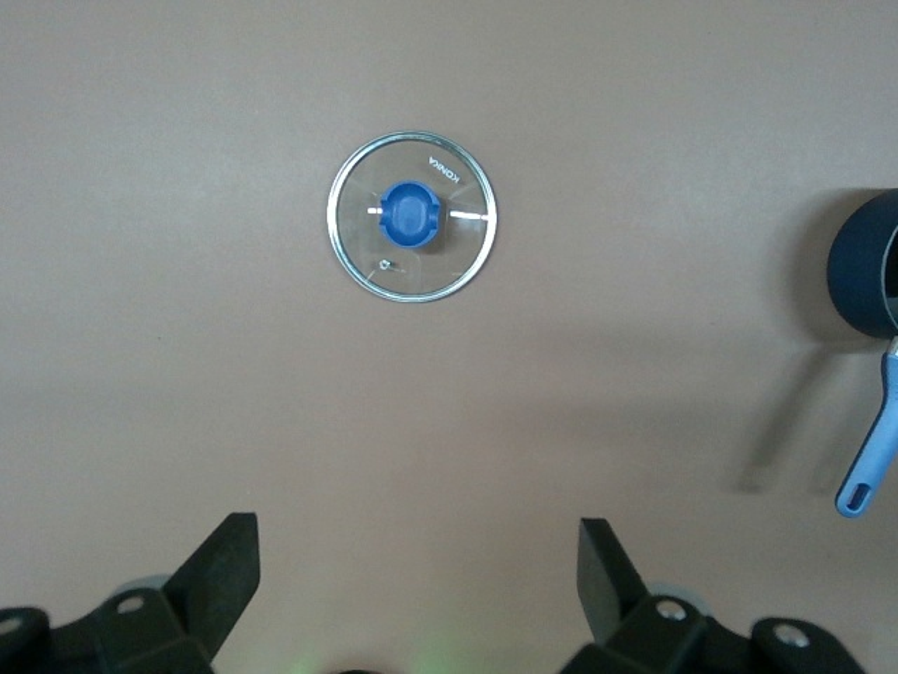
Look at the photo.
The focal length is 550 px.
> Looking at the picture, what's the actual width of the blue knob at 410,204?
a) 11.8 centimetres
b) 5.4 centimetres
b
